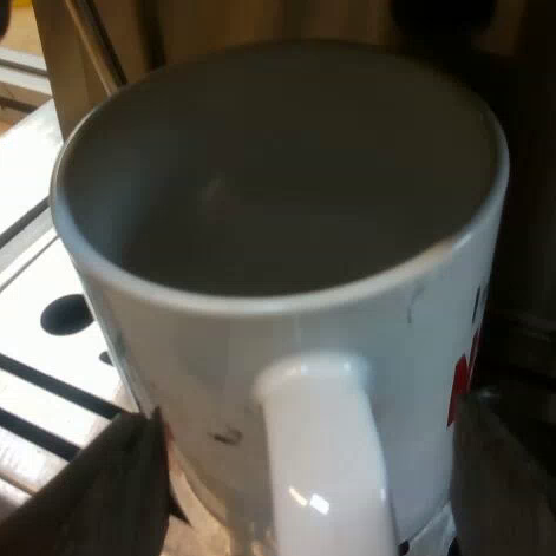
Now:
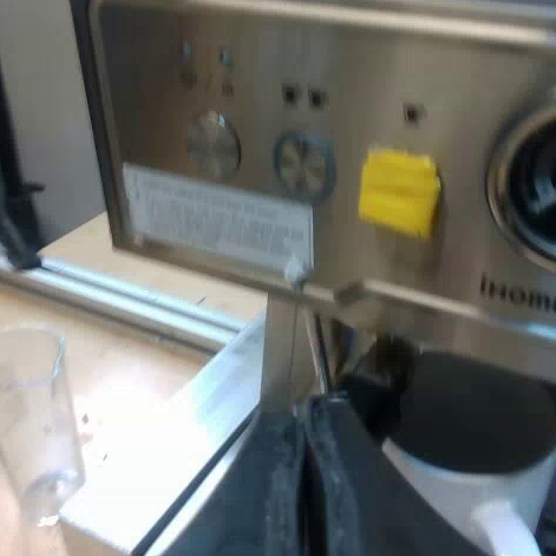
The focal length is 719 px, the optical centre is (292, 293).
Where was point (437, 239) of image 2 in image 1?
out of view
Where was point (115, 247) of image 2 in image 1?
out of view
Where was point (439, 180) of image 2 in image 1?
out of view
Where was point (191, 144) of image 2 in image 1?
out of view
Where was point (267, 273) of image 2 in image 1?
out of view
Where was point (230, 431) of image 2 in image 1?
[32, 205]
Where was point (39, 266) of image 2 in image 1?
out of view
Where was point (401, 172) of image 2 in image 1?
out of view
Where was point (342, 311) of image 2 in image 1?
out of view
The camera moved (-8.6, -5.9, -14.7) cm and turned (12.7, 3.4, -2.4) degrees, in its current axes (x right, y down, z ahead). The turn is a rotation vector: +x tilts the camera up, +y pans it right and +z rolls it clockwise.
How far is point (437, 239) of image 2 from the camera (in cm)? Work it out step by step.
In image 1: out of view, so can't triangulate
Estimated depth ≈ 19.6 cm
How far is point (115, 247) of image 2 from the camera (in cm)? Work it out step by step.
In image 1: out of view, so can't triangulate
Estimated depth ≈ 26.0 cm
